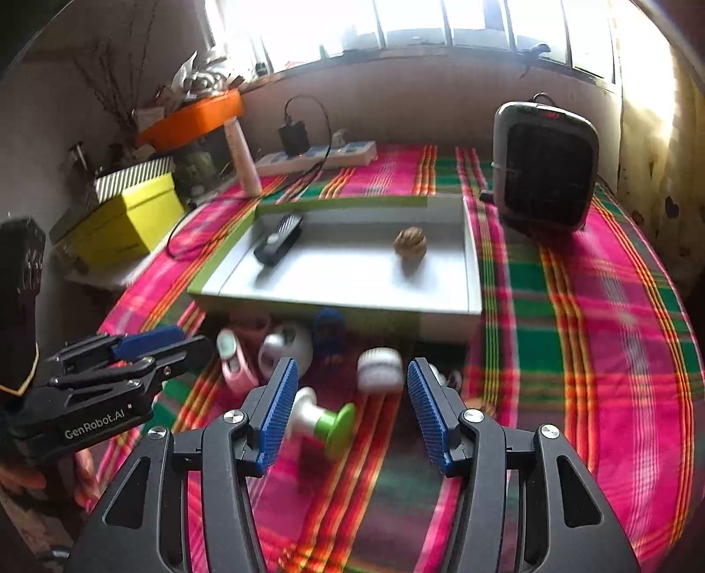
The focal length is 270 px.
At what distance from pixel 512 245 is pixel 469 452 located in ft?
0.75

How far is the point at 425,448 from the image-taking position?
0.13 meters

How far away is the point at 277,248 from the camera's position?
10.10 inches

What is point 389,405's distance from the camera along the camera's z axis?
6.14 inches

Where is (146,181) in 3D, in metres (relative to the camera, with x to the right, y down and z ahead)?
(-0.378, -0.211, 0.364)

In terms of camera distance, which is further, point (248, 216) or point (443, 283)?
point (248, 216)

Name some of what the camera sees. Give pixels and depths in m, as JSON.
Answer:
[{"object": "white cap", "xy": [380, 369], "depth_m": 0.147}]

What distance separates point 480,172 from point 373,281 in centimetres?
28.4

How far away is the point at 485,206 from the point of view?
0.929 ft

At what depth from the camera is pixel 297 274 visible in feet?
0.83

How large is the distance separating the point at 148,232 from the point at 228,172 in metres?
0.27

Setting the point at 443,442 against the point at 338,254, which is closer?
the point at 443,442

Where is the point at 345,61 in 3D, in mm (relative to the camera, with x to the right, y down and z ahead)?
(-11, -502, 422)

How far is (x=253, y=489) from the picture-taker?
128 millimetres

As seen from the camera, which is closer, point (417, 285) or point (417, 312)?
point (417, 312)

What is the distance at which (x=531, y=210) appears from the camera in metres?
0.23

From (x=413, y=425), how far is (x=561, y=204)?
25.1 cm

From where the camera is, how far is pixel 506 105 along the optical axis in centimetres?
18.3
